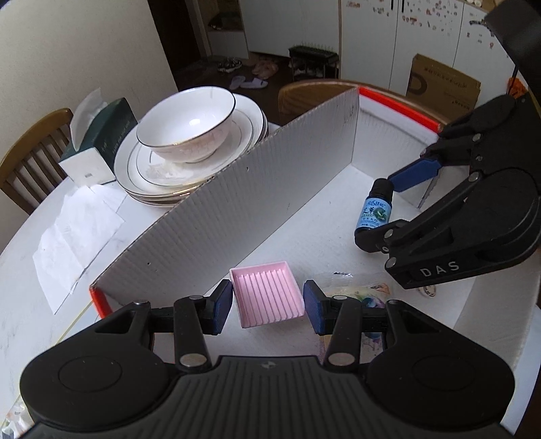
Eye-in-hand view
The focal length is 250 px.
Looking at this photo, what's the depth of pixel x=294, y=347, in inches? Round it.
8 in
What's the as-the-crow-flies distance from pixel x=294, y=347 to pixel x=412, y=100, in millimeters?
384 mm
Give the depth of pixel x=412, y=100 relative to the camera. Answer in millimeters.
317 mm
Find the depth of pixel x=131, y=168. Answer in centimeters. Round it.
28 cm
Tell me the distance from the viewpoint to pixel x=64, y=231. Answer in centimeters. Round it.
29 cm
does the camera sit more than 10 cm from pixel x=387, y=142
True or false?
true
